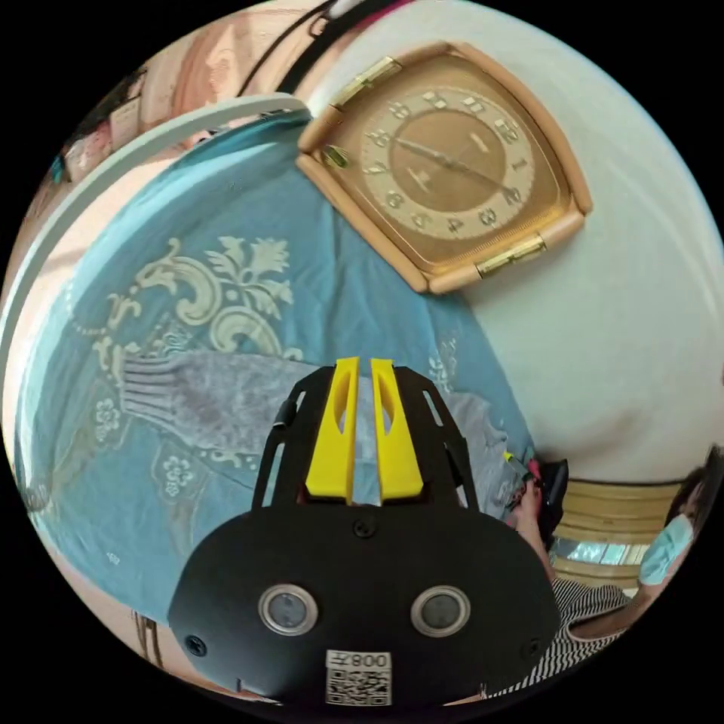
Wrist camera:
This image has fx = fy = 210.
[request] How far away does the spot at column 332, row 246 sit from the point where this was shot, in inches?
[reply] 11.2 in
[request] Find the distance between the spot at column 219, row 428 and the camera. (in inches)
[reply] 7.9 in
[request] Estimate the distance from the camera to the spot at column 524, row 300. (in inches)
[reply] 15.1 in
[request] nearer the camera? the spot at column 251, row 334 or the spot at column 415, row 283
[reply] the spot at column 251, row 334
